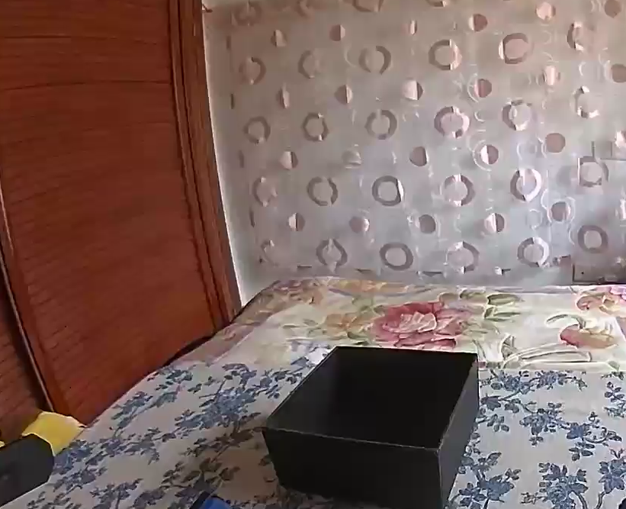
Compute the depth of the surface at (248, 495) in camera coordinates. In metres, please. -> Approx. 0.320 metres
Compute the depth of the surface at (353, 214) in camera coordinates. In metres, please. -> Approx. 2.313 metres
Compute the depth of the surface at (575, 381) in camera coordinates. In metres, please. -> Approx. 0.374 metres
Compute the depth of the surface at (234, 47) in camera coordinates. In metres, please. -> Approx. 2.325 metres
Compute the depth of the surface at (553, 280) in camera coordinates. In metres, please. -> Approx. 2.012 metres
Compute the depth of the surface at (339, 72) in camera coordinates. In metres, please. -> Approx. 2.168 metres
